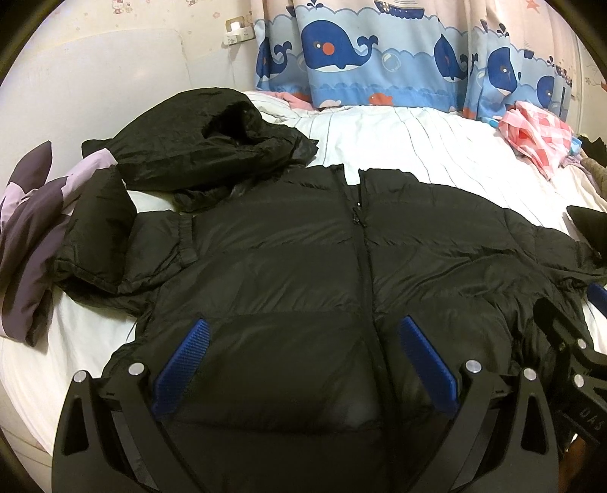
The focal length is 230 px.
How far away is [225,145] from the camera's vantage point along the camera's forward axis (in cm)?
38.6

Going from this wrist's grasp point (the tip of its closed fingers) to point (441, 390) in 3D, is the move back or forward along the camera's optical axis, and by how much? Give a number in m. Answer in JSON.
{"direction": "back", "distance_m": 0.068}

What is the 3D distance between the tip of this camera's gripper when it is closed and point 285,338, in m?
0.085

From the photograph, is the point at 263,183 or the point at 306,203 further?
the point at 263,183

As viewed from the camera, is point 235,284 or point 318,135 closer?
point 235,284

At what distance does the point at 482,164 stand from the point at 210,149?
60.4 cm

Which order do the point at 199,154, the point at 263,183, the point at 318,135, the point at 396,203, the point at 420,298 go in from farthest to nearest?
1. the point at 318,135
2. the point at 263,183
3. the point at 199,154
4. the point at 396,203
5. the point at 420,298

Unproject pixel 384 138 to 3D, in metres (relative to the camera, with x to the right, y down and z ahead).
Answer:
(0.207, -0.301, 0.531)

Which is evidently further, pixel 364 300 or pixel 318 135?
pixel 318 135

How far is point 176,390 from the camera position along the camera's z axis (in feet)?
0.225

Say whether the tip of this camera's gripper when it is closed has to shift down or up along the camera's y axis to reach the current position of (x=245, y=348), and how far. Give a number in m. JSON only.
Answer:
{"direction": "down", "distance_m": 0.051}

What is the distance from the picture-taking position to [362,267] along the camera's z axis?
0.256 metres

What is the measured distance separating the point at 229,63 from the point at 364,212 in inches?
42.90

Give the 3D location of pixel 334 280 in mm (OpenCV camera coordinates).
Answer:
(32, 28, 244)

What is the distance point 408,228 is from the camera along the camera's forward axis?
280mm

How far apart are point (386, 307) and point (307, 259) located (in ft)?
0.336

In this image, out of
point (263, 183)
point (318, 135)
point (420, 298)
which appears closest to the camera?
point (420, 298)

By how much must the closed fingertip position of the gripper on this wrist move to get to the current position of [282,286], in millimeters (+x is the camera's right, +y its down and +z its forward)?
(-23, -1, 112)

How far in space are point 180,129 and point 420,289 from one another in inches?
19.84

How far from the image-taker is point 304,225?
0.298 m

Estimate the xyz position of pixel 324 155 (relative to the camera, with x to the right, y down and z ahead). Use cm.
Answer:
(4.6, -23.5, 52.1)

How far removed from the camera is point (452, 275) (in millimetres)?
228

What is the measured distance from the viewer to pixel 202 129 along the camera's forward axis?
395mm

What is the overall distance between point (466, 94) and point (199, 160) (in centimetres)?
97.6

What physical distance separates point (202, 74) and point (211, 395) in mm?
1320

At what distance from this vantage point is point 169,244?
285 millimetres

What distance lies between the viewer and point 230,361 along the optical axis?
7.36 inches
